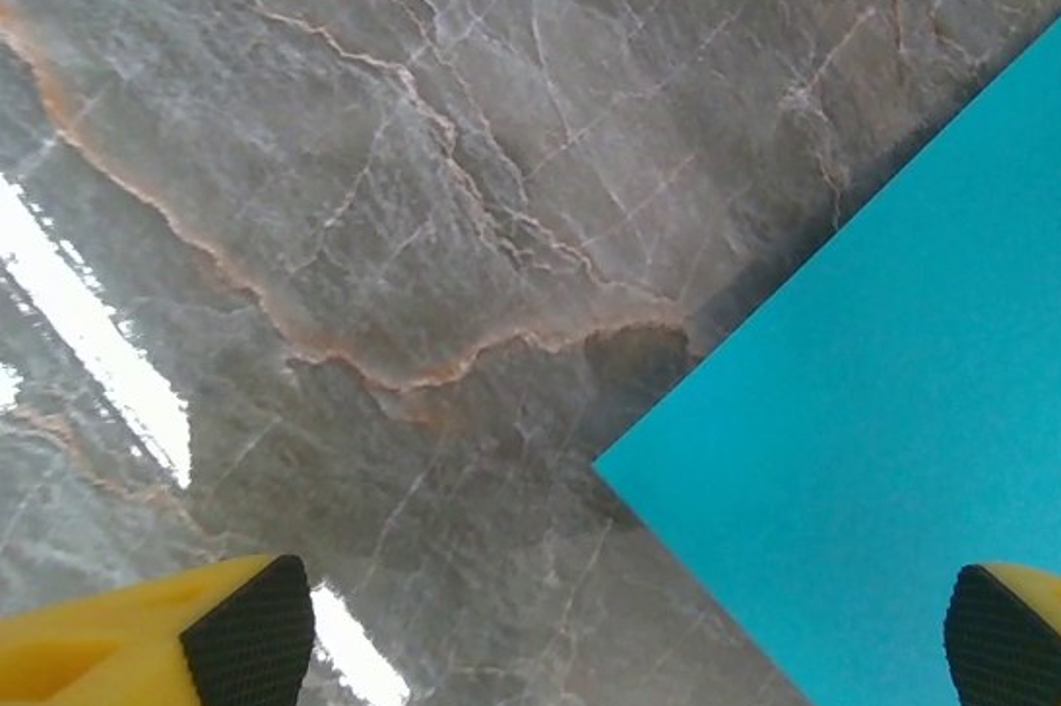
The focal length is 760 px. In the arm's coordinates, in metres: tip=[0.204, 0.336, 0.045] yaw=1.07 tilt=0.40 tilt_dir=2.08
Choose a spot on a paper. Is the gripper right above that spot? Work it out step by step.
Paper: at (997, 377)
Where the gripper would land: (588, 502)
Gap right in the picture ~ 0.073 m
Gap up in the picture ~ 0.018 m
Picture right, in the arm's axes = (cos(yaw), sin(yaw)) = (cos(1.07), sin(1.07)) = (0.480, 0.877)
Picture up, in the arm's axes = (-sin(yaw), cos(yaw)) = (-0.877, 0.480)
Move = gap right * picture right + gap up * picture up = 0.073 * (0.480, 0.877) + 0.018 * (-0.877, 0.480) = (0.019, 0.073) m
Goal = tip + move = (0.204, 0.336) + (0.019, 0.073) = (0.223, 0.409) m
Length of the move = sqrt(0.019**2 + 0.073**2) = 0.075 m
Lined up (within 0.02 m)? 0.075 >= 0.02, so no
